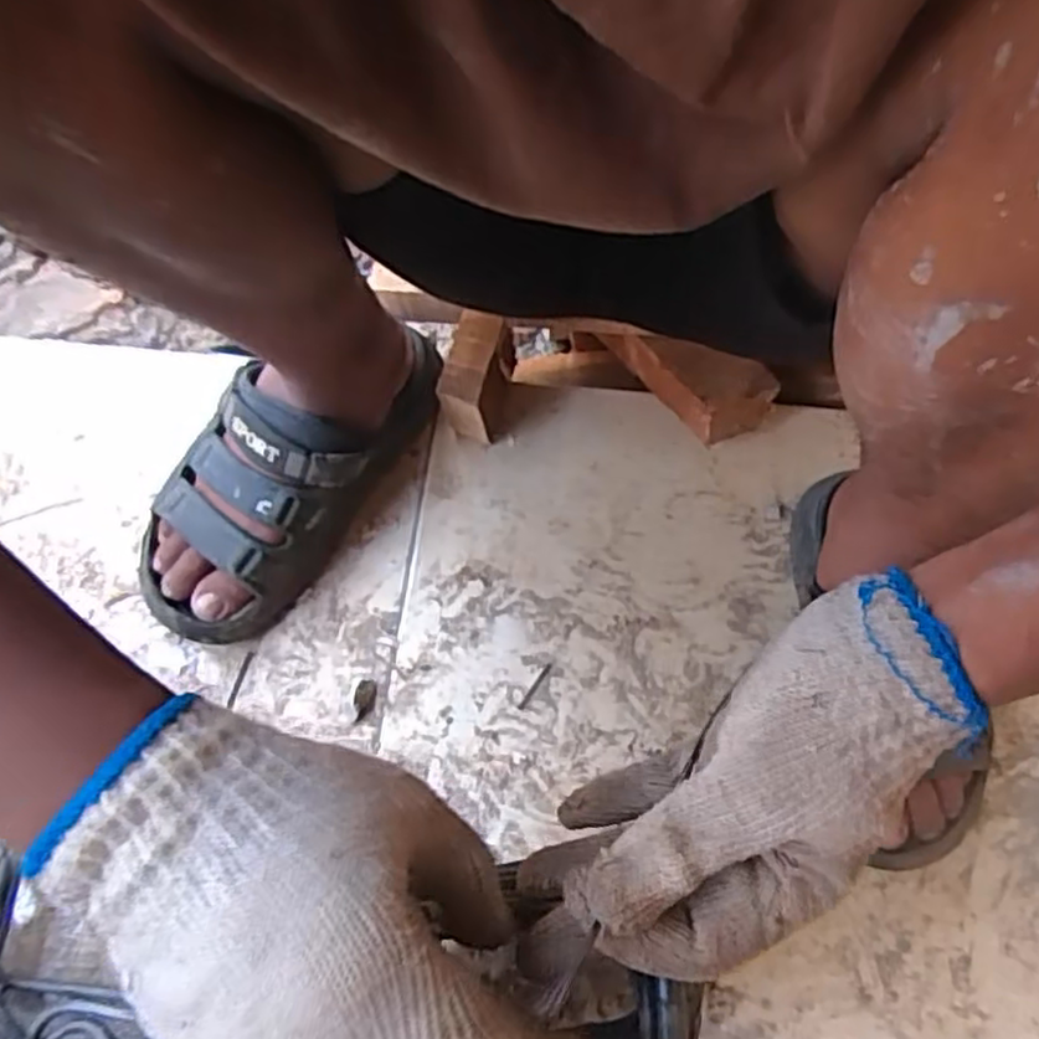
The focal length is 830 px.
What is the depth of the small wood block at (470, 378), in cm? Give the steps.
Endpoints: (486, 315), (465, 440)
True size ≈ 9.2 cm
Size in the image = √((486 − 465)² + (440 − 315)²) = 127 px
Distance from the camera = focal length × true size ÷ size in the image = 830 × 9.2 ÷ 127 = 60.1 cm
